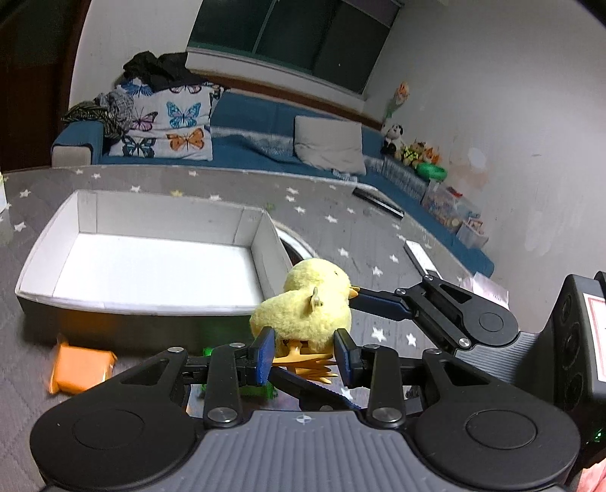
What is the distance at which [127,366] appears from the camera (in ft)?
0.708

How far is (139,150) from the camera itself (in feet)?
3.955

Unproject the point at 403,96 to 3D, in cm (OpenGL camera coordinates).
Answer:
(95.5, 166.4, -226.2)

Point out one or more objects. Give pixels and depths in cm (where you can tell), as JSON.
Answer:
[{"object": "yellow plush chick", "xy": [303, 307], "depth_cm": 16.2}, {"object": "grey star-patterned table", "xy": [333, 204], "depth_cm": 66.6}, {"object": "white-lined grey box", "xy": [49, 261]}, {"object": "blue sofa", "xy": [265, 125], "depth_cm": 182.6}, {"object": "orange packet", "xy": [81, 369], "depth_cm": 17.3}]

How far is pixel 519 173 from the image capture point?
1579 millimetres

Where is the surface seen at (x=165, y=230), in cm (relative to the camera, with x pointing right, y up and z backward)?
(-19.4, 5.0, -35.5)

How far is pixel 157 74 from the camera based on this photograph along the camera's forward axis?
45.68 inches

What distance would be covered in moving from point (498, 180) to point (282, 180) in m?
1.932

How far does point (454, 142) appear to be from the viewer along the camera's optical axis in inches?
78.09

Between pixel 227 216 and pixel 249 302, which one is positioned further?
pixel 227 216

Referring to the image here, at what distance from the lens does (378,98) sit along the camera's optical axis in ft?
8.404

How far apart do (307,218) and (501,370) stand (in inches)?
18.88

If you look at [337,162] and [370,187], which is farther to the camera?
[337,162]

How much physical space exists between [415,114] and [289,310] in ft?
9.033

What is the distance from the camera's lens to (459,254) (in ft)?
5.358

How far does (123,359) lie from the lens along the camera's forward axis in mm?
219

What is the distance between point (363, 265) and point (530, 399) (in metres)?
0.446

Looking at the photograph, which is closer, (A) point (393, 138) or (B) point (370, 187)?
(B) point (370, 187)
